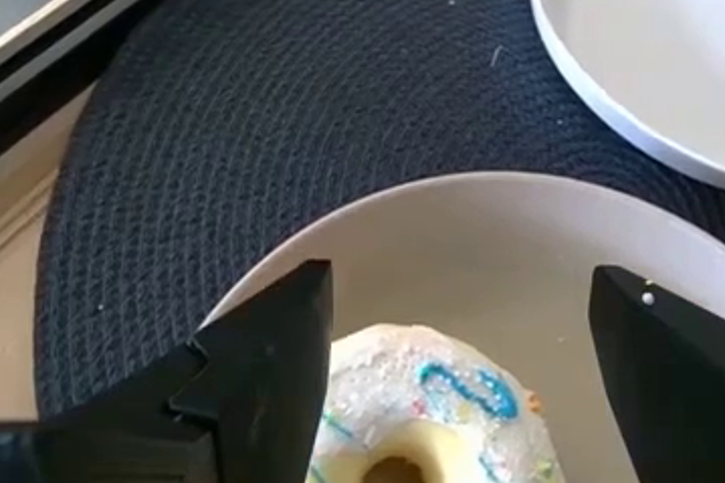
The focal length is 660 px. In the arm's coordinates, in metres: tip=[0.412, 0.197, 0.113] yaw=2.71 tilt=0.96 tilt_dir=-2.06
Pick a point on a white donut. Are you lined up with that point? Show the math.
White donut: at (427, 411)
Going straight down, the gripper lands at: (437, 408)
Offset right in the image ≈ -0.003 m
Offset up in the image ≈ -0.001 m
Image right, in the arm's axes = (cos(yaw), sin(yaw)) = (cos(2.71), sin(2.71)) = (-0.908, 0.418)
Image up, in the arm's axes = (-sin(yaw), cos(yaw)) = (-0.418, -0.908)
Move = offset right * image right + offset up * image up = -0.003 * (-0.908, 0.418) + (-0.001) * (-0.418, -0.908) = (0.003, 0.000) m
Goal = tip + move = (0.412, 0.197) + (0.003, 0.000) = (0.415, 0.197) m
Distance to move = sqrt(0.003^2 + 0.000^2) = 0.003 m
Lined up (within 0.02 m)? 0.003 < 0.02, so yes
